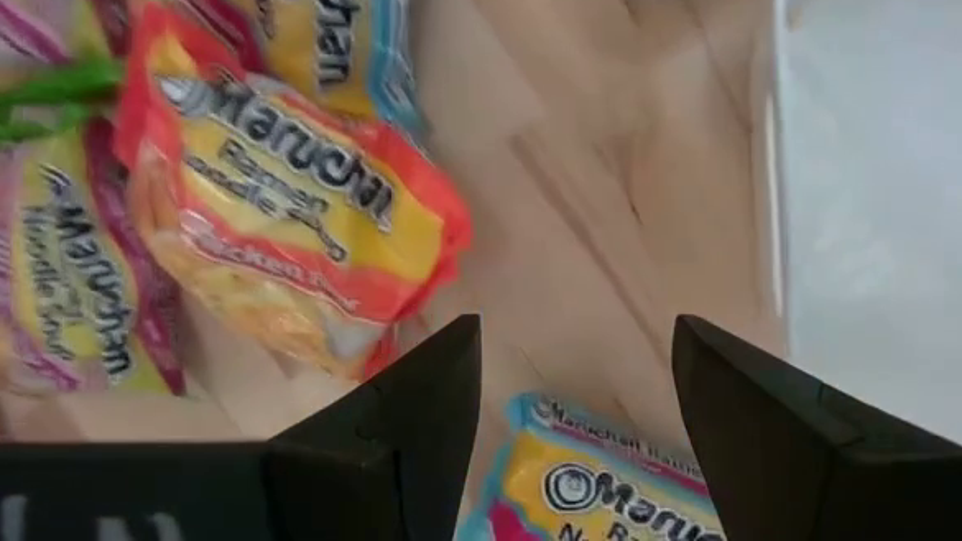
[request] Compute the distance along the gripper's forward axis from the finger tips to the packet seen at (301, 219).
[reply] 7.4 cm.
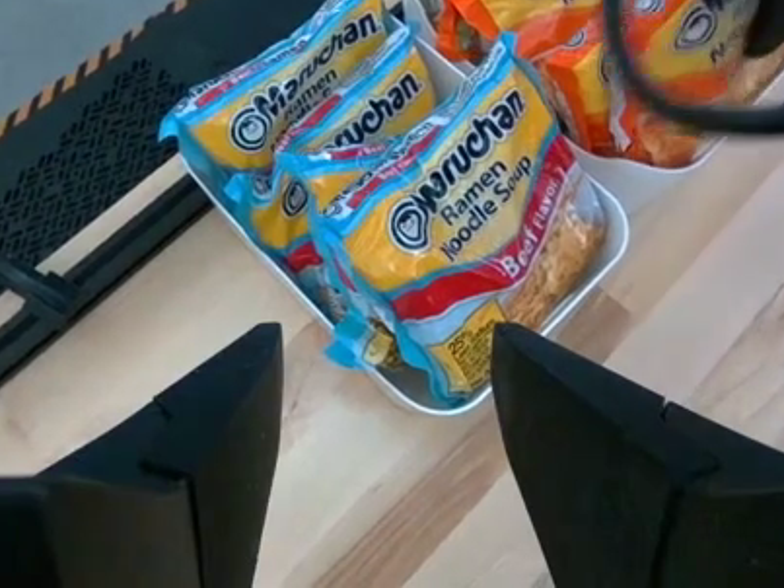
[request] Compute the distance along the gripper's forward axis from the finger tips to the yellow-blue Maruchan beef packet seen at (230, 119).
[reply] 20.4 cm.
